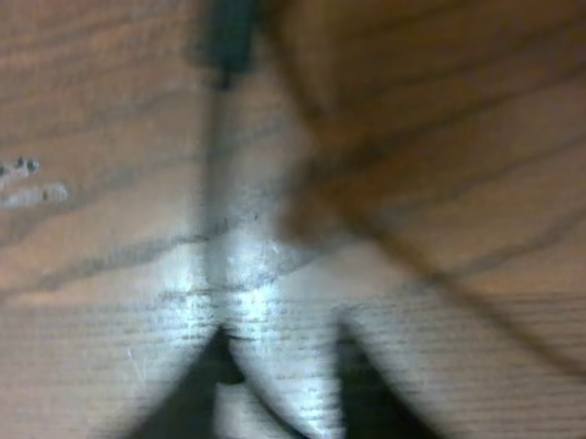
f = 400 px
depth reading for the surface at (426, 348) = 12.8 cm
the surface at (530, 31) → the surface at (396, 410) length = 9.1 cm
the surface at (530, 31) distance from lens = 9.6 cm
direct distance the surface at (534, 210)–the surface at (32, 137) = 15.1 cm
distance camera to the surface at (551, 274) = 11.5 cm
camera range to the surface at (264, 339) = 13.5 cm
the surface at (396, 410) depth value = 6.1 cm
